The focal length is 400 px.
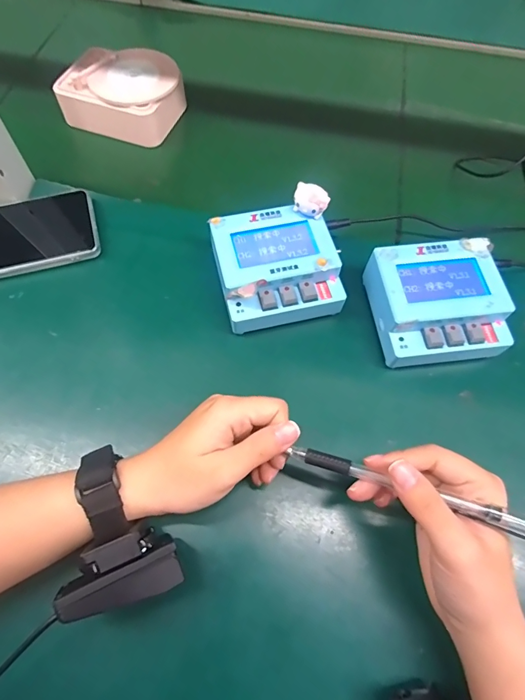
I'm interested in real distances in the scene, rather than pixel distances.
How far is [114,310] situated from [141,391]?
0.278ft

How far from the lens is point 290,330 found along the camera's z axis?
0.363 metres

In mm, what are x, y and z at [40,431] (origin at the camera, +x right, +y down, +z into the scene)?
(-177, 65, 318)

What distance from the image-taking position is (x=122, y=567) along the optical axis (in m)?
0.231

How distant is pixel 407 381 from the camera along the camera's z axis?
0.342 meters

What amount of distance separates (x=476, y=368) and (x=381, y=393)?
0.087m

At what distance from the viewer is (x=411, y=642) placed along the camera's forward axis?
265 millimetres

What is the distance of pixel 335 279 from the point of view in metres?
0.350

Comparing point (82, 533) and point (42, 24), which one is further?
point (42, 24)

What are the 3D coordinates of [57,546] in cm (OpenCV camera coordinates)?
(-12.6, 12.1, 24.5)

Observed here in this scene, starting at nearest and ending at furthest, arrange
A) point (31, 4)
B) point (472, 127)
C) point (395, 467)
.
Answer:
point (395, 467), point (472, 127), point (31, 4)

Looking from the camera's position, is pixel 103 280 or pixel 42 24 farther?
pixel 42 24

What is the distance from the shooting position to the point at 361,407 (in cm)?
34.3

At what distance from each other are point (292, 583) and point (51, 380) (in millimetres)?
249

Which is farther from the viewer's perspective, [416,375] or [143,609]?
[416,375]

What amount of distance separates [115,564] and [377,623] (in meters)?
0.179

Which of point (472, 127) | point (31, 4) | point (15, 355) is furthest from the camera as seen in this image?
point (31, 4)

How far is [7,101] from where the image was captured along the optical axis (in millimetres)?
506

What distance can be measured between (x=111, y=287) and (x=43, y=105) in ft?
1.141

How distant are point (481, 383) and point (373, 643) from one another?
0.216 m

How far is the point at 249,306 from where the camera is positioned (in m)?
0.336

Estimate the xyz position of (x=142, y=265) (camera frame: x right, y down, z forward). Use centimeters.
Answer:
(-11.5, -8.1, 38.2)

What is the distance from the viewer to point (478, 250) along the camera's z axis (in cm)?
34.5
